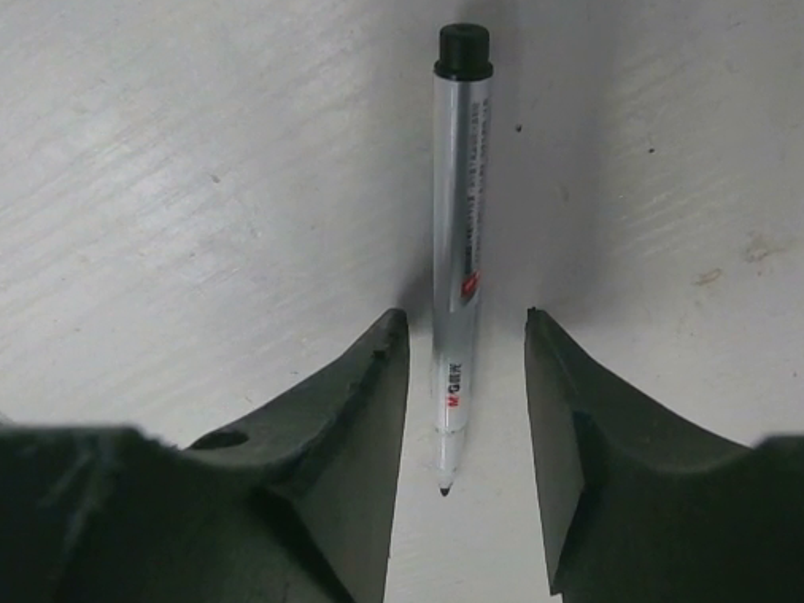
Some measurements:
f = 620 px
What advance is still needed to bring the fingertips level with the white marker at [461, 69]? (Unit: cm) Just the number.

1.1

Is the gripper pointing at the white marker at [461, 69] tightly enough, meaning within 2.9cm?

no

